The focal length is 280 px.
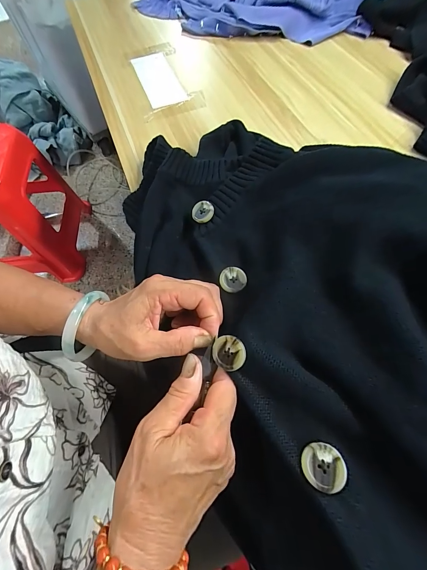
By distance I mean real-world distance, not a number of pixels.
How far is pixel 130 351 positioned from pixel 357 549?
0.596ft

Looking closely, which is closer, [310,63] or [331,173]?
[331,173]

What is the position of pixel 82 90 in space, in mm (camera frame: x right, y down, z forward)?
(-504, -743, 916)

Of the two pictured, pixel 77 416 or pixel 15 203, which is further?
pixel 15 203

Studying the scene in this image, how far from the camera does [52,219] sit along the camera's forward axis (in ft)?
3.939

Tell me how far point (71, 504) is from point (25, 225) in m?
0.823

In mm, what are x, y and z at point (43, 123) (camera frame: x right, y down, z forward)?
(-876, -827, 1230)

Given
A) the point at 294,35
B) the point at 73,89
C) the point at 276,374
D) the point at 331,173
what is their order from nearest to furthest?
the point at 276,374, the point at 331,173, the point at 294,35, the point at 73,89

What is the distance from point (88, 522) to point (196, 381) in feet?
0.796

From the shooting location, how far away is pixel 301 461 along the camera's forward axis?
0.674ft

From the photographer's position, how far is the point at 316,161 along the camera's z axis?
0.938 feet

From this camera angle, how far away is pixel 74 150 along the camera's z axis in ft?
4.123

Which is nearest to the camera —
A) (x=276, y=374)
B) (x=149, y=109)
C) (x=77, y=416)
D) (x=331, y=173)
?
(x=276, y=374)

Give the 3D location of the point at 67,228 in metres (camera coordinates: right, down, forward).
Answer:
(-0.683, -0.262, 1.177)

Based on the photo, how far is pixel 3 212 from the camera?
748 mm

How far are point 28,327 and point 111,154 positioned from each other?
4.400 ft

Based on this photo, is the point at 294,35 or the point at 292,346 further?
the point at 294,35

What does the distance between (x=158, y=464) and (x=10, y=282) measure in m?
0.237

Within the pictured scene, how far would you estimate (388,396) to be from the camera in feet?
0.651

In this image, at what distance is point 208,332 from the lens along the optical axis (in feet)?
0.789

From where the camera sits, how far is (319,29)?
2.052 feet

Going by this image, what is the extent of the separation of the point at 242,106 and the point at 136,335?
0.538m

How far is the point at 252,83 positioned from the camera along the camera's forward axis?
54.1cm
